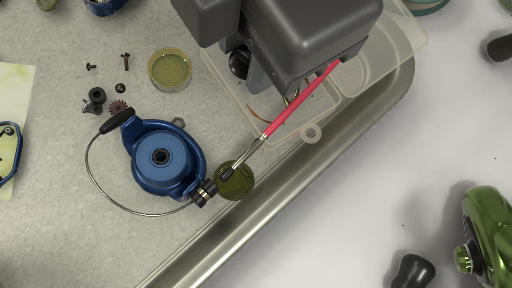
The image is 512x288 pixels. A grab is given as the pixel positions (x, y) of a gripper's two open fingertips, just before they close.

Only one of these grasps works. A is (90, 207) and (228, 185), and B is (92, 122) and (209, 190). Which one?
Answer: A

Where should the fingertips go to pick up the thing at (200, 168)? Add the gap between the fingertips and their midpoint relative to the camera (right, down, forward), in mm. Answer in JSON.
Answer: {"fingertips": [[147, 234], [172, 116]], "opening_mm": 80, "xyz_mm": [-63, 19, 308]}

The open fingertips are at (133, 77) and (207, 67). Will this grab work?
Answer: No

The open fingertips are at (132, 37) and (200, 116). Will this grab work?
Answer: Yes

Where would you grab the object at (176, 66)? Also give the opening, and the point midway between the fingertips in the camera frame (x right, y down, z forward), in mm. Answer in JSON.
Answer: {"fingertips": [[168, 104], [169, 41]], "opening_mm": 48, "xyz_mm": [-62, -50, 333]}

